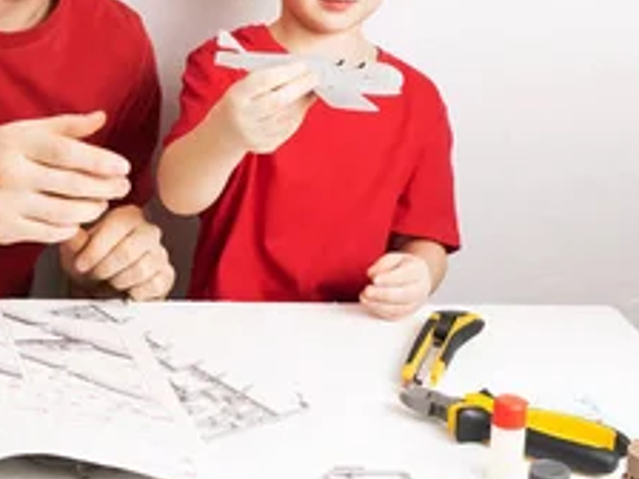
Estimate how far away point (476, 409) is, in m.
1.082
